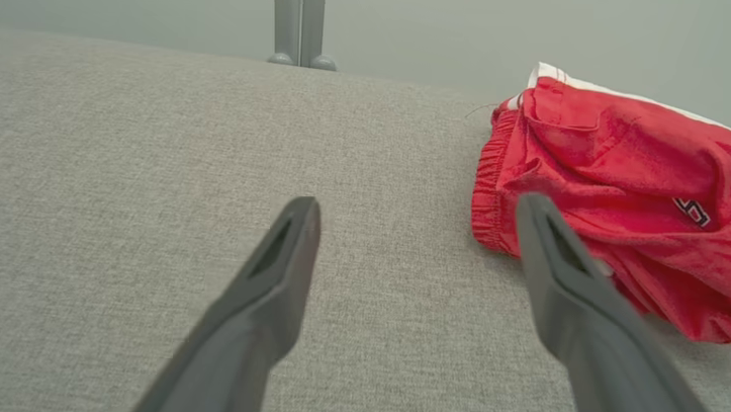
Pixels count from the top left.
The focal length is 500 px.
### Could you figure out which of the garment at x=651, y=213 and the spot at pixel x=517, y=44 is farther away?
spot at pixel x=517, y=44

### Camera-to-spot at pixel x=335, y=217 range (meters)? Leave out the unit.
0.270

### distance camera the spot at pixel x=669, y=324
Measure in meters. Leave out the unit.
0.245

### Estimate the distance from the camera to the spot at pixel x=128, y=5. Measure in meters. Leave out the unit.
0.706

### Can you measure the spot at pixel x=335, y=217 to the garment at x=651, y=213 (meters)? Leave out the unit.
0.156

### What's the z-distance of the spot at pixel x=139, y=302 from the camera (meters)? Leave out the unit.
0.217

